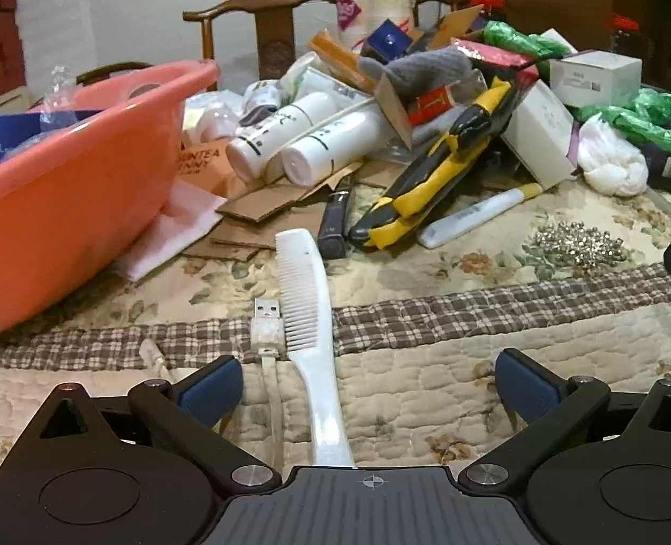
- Under 20 centimetres from the camera, the surface at (38, 156)?
= yes
- Looking at this photo, is the surface at (347, 393) or the surface at (280, 62) farther from where the picture was taken?
= surface at (280, 62)
- How far from the camera would you say the surface at (231, 99) is? Answer in cm. Number only.
= 54.8
- Could you estimate how far the surface at (639, 154) is from the camera? Answer in cm. Number only.
= 23.4
- Give the depth of the surface at (634, 189) relative to the camera. Answer in cm. Number only.
= 23.8
- What's the z-distance of the surface at (34, 242) from the camera? Answer in cm. Number only.
= 14.7
